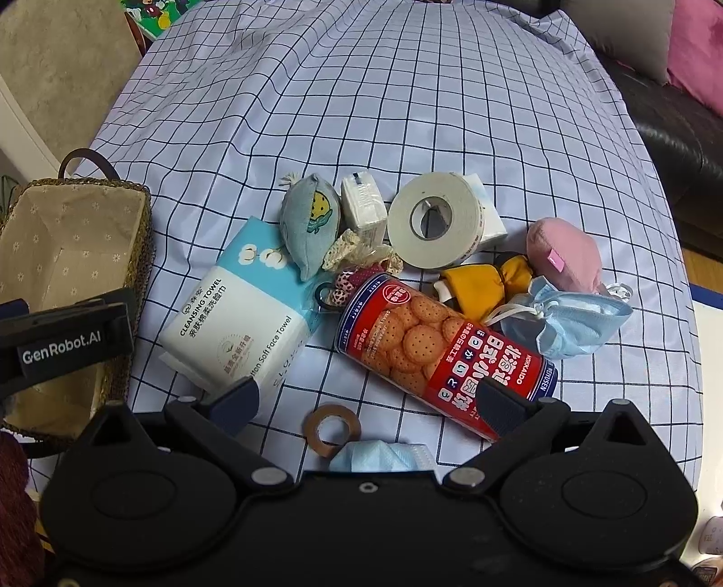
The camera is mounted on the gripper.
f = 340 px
1. Point to the towel pack, then give the depth in cm. It may not be in the frame, in which case answer 'none'.
[240, 311], 24.6 centimeters
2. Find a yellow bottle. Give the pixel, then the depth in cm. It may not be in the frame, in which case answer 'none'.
none
3. Locate a tape roll and estimate the distance from the camera (cm). It may not be in the frame, in which case answer 'none'.
[434, 219], 30.5 centimeters
4. Does the photo show a checked cloth? (yes/no)
Yes
5. Does this frame include the stuffed pouch? (yes/no)
Yes
